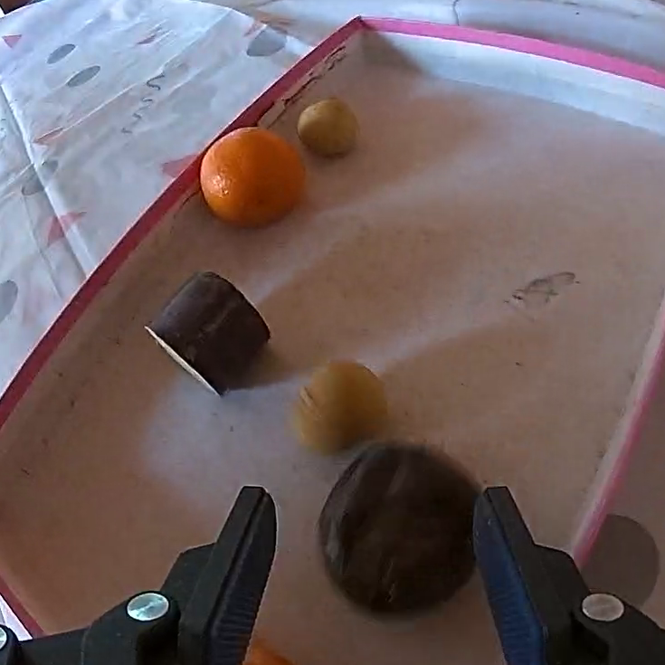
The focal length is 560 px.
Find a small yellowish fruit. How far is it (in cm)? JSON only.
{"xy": [327, 126], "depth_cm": 22.2}
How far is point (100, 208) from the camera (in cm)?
26.3
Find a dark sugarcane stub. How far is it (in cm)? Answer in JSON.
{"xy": [214, 332], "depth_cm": 16.5}
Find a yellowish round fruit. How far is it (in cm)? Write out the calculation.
Pixel: (338, 404)
Edges: (294, 423), (384, 389)
Apparent span = sqrt((384 - 294)**2 + (423 - 389)**2) = 96 px
True span ~ 2.8 cm
Depth = focal length * true span / apparent span = 560 * 2.8 / 96 = 16.3 cm
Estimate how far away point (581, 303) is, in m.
0.180
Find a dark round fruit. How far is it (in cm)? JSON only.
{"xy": [397, 542], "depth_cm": 13.1}
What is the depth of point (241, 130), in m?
0.202
